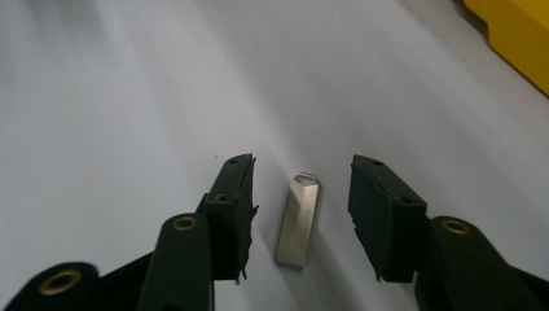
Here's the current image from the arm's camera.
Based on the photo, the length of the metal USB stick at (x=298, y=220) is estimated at 0.039 m.
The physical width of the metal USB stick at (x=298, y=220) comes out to 0.012 m.
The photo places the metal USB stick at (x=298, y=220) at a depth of 0.117 m.
